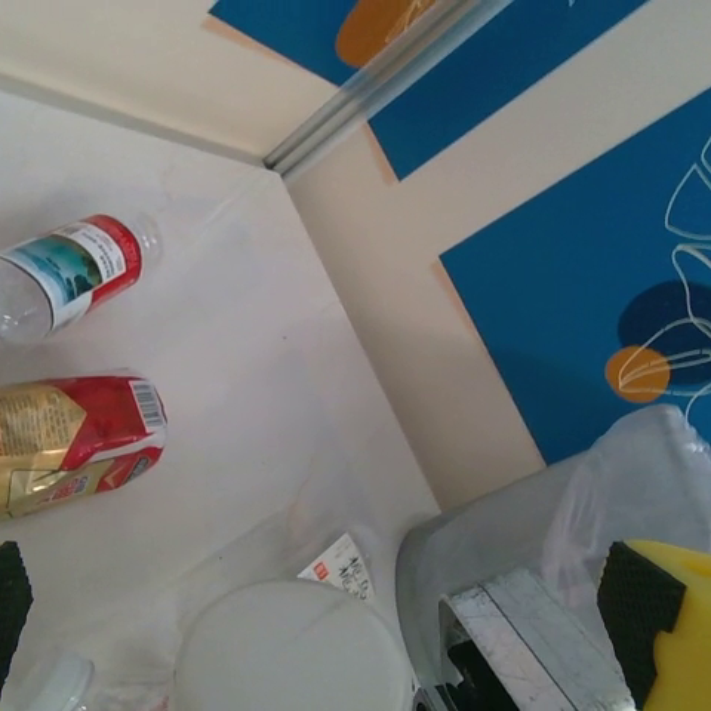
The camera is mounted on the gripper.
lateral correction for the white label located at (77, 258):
left
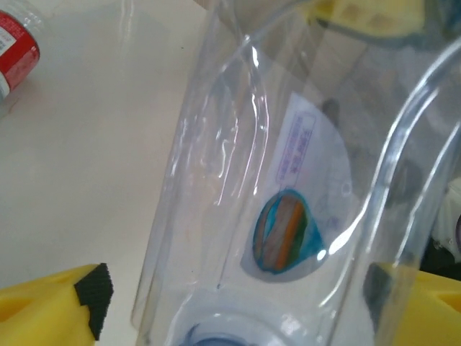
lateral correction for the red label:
left
